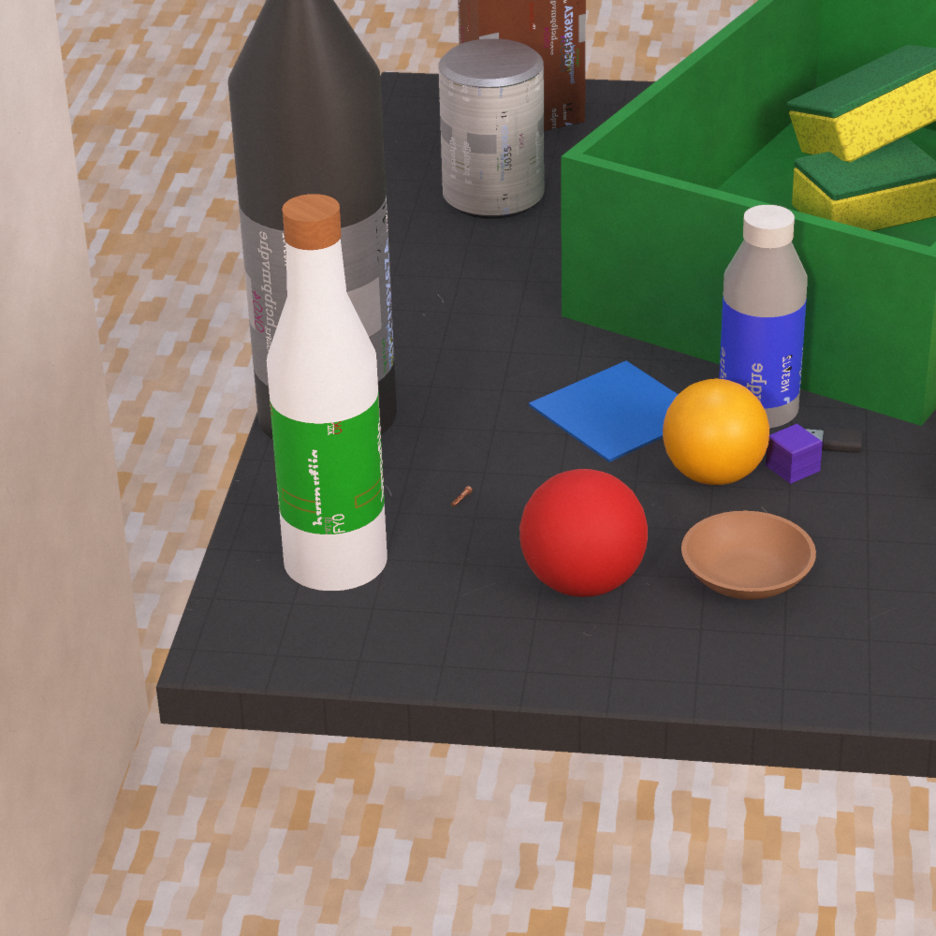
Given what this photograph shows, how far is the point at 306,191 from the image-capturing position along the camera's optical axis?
1351mm

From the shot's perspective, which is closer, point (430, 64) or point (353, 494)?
point (353, 494)

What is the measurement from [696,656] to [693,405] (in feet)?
0.561

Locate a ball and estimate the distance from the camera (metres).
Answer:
[716, 431], 1.375 metres

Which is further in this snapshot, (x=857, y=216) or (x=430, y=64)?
(x=430, y=64)

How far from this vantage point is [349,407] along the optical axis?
4.181 feet

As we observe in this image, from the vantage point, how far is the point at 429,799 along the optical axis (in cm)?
223.1

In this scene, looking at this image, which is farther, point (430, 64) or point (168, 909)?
point (430, 64)

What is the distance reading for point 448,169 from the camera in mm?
1686

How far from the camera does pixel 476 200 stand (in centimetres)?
168.3

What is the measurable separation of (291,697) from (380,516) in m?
0.125

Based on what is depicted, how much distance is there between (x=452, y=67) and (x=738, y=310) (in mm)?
337

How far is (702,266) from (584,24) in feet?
1.139

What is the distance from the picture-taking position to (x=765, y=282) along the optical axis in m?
1.410

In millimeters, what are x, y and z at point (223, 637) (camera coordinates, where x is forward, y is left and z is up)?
(1309, 136, -94)

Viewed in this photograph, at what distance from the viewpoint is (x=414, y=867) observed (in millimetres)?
2158

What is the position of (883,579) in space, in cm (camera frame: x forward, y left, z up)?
(133.7, -23.6, -6.4)

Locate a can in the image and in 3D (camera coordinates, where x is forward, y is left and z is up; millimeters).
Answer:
(491,127), at (1647, -17, 238)

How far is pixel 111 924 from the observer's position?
82.99 inches
